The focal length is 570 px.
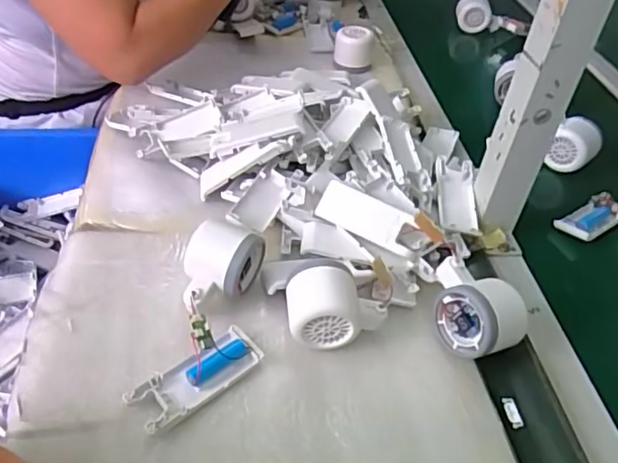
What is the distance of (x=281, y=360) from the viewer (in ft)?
1.534

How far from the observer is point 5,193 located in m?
0.779

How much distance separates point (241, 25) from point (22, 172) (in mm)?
402

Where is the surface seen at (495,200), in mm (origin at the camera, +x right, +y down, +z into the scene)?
(188, -32, 590)

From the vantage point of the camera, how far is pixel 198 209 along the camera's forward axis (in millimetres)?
570

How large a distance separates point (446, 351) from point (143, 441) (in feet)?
0.814

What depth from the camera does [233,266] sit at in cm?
48.4

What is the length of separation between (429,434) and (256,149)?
31.3 centimetres

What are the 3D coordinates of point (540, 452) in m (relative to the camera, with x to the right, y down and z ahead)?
(0.168, 0.160, 0.437)

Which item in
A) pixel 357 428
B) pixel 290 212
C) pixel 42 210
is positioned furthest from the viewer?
pixel 42 210

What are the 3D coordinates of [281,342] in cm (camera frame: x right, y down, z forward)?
(-2.3, 9.2, 47.7)

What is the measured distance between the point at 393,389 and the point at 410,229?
0.498ft

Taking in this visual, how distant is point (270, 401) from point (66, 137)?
492 millimetres

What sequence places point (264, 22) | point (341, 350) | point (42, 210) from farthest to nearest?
point (264, 22), point (42, 210), point (341, 350)

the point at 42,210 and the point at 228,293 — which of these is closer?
the point at 228,293

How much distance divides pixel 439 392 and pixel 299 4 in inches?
29.59

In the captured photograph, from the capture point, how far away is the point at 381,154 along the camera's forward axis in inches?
25.18

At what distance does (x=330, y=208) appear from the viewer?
555 millimetres

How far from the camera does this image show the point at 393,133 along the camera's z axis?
2.110 feet

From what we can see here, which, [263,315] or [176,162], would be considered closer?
[263,315]

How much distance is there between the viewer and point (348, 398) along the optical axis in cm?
44.9

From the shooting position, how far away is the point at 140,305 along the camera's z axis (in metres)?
0.482

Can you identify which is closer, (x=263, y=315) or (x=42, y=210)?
(x=263, y=315)
